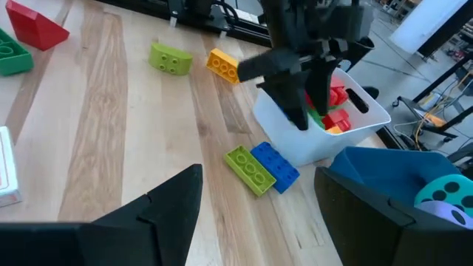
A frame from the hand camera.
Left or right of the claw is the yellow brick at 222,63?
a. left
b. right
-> a
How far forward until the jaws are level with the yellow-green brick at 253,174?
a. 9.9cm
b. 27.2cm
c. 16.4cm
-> c
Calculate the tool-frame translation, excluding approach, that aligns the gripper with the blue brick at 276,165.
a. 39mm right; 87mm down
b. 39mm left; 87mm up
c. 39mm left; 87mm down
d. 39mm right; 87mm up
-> a
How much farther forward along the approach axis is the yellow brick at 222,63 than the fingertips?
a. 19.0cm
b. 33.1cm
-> b
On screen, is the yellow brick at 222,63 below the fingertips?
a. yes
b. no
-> b
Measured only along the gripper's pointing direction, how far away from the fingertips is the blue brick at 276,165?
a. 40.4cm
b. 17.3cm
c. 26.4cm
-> b
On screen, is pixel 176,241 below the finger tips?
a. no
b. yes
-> b
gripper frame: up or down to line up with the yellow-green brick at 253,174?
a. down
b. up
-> a
